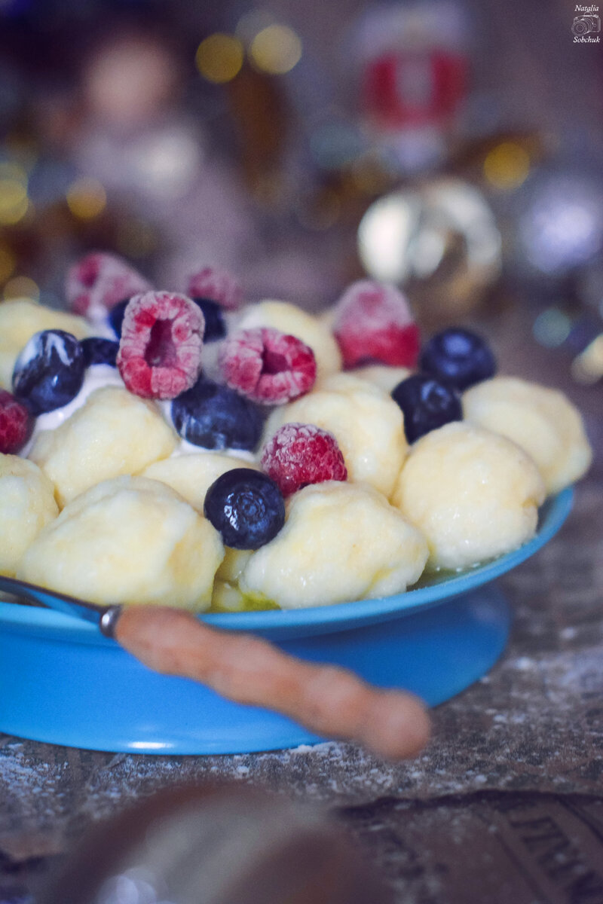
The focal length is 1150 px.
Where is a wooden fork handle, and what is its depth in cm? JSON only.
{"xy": [271, 679], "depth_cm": 18.1}
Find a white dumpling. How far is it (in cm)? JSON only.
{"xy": [128, 548], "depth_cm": 20.9}
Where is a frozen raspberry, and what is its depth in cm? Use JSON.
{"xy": [160, 344], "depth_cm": 24.9}
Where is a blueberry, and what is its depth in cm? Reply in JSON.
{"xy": [217, 417], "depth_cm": 24.5}
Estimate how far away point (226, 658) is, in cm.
18.4
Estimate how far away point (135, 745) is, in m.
0.220
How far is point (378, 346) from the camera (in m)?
0.294
